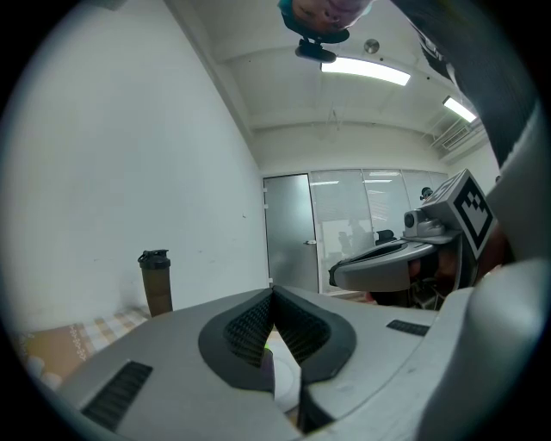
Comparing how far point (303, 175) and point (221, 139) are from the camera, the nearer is point (221, 139).
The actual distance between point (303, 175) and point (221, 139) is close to 1.9 m.
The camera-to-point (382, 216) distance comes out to 2.2 m.
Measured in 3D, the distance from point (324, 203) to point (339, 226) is 0.5 m.
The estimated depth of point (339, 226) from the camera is 2.3 m.
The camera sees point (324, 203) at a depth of 2.4 m.
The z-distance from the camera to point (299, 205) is 2.5 m.
